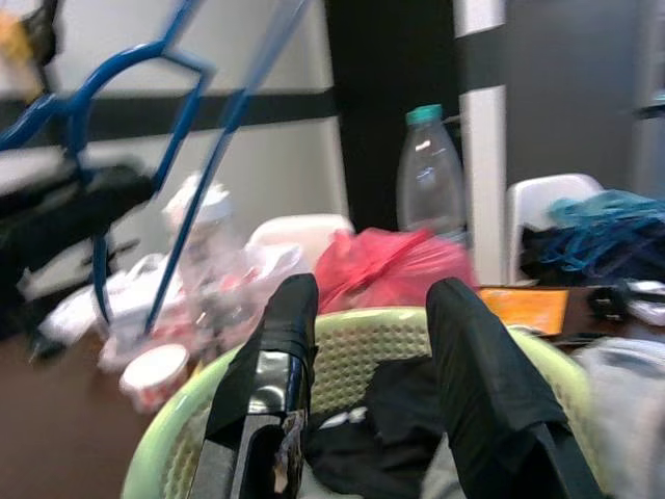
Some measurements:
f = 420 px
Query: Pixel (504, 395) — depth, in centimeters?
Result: Approximately 6.4 cm.
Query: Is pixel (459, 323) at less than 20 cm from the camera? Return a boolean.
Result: True
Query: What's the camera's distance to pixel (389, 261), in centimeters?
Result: Depth: 41.9 cm.
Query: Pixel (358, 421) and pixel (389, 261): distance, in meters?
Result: approx 0.163 m
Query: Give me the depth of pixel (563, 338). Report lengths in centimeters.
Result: The depth is 43.4 cm.
